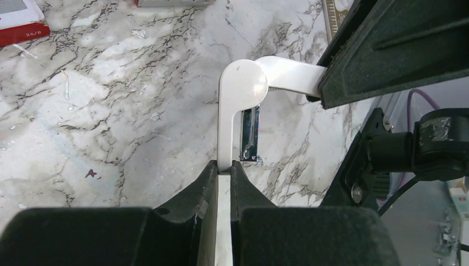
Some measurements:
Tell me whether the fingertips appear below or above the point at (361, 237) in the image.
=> The fingertips appear above the point at (361, 237) in the image.
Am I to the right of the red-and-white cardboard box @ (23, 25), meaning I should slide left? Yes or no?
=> yes
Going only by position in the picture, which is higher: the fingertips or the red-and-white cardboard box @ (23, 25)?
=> In the picture, the red-and-white cardboard box @ (23, 25) appears higher than the fingertips.
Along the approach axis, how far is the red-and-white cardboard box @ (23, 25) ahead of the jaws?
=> Estimated 5.7 cm.
